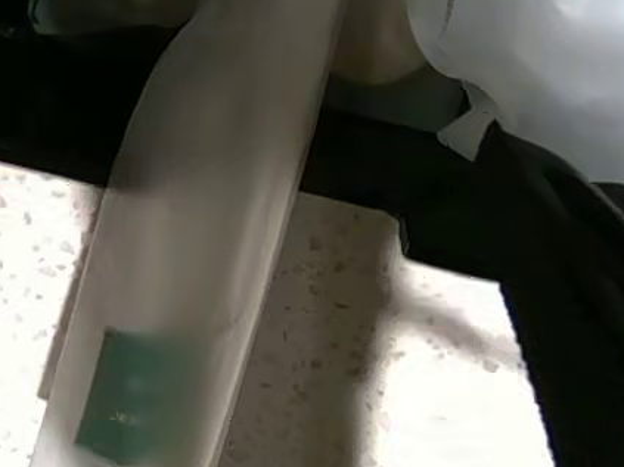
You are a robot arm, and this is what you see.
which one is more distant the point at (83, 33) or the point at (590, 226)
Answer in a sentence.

Of the point at (83, 33) and the point at (590, 226), the more remote from the camera is the point at (83, 33).

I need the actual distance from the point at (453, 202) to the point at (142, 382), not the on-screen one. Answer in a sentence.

The distance separating the point at (453, 202) and the point at (142, 382) is roughly 65 mm.

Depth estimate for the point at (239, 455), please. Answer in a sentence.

Looking through the camera, the point at (239, 455) is about 267 mm away.

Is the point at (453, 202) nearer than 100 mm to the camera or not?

Nope.

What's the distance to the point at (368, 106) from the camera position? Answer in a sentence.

Measured from the camera, the point at (368, 106) is 188 mm away.

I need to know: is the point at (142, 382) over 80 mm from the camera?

Yep.

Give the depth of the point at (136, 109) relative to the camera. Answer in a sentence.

The z-distance from the camera to the point at (136, 109) is 172 mm.

